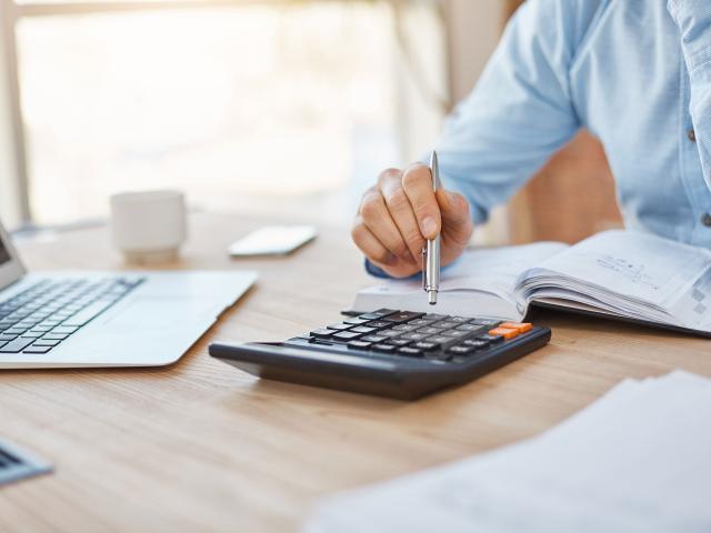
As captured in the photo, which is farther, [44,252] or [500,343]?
[44,252]

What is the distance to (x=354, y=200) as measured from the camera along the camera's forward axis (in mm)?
3254

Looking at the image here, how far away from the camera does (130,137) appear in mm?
2861

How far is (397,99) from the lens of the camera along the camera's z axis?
3195 mm

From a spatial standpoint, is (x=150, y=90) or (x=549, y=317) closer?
(x=549, y=317)

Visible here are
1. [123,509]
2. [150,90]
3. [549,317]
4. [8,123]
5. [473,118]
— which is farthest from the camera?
[150,90]

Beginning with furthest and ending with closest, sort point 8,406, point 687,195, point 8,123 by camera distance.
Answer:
point 8,123
point 687,195
point 8,406

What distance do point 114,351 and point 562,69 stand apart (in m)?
0.77

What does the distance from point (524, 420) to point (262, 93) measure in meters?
2.55

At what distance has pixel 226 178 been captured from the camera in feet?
10.3

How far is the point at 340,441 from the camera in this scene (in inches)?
24.3

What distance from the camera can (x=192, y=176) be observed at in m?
3.08

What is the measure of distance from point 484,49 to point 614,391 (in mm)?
2660

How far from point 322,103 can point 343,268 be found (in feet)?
6.44

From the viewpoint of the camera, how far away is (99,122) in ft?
9.11

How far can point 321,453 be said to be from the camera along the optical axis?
0.60 m

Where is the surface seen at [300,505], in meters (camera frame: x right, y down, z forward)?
(-0.03, 0.14, 0.52)

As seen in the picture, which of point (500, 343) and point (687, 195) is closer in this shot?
point (500, 343)

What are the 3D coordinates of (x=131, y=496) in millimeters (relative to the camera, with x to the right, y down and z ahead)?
(-136, 140, 557)

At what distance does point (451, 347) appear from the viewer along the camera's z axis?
728mm

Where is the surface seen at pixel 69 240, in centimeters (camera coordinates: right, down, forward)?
(-49, -4, 156)

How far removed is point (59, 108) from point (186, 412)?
2.16 metres

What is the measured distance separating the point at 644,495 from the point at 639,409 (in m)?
0.14
